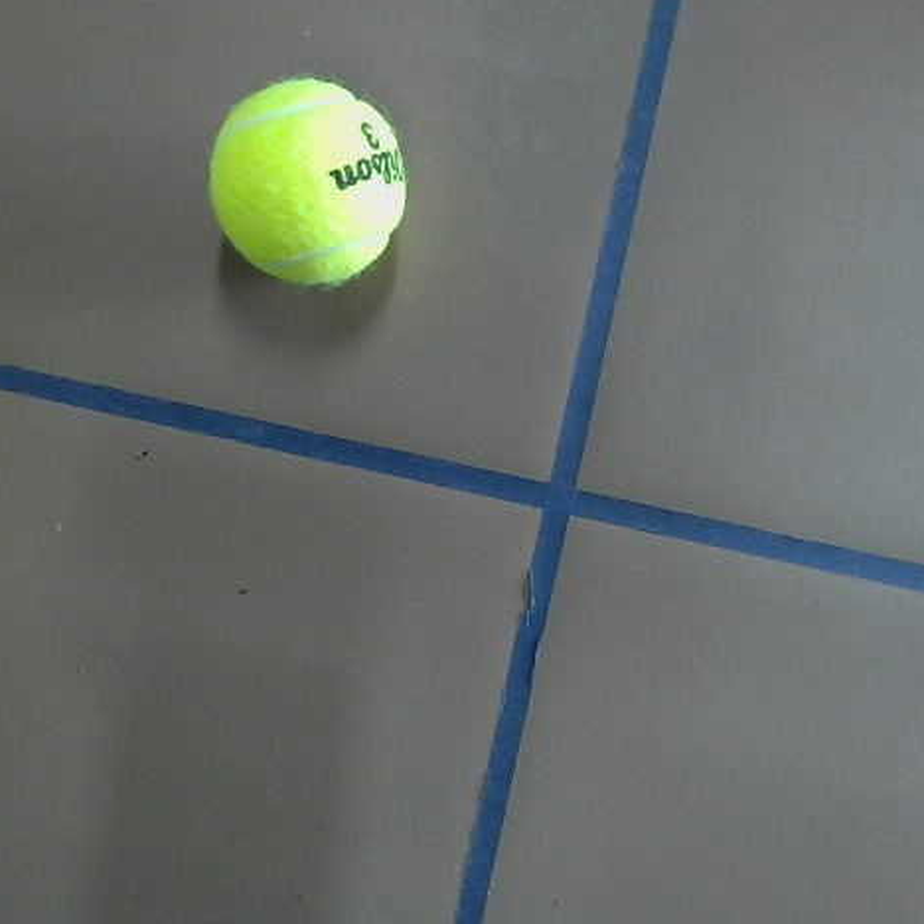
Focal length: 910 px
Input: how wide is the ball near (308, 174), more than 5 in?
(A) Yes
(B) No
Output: (B) No
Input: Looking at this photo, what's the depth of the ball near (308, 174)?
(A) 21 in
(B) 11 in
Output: (B) 11 in
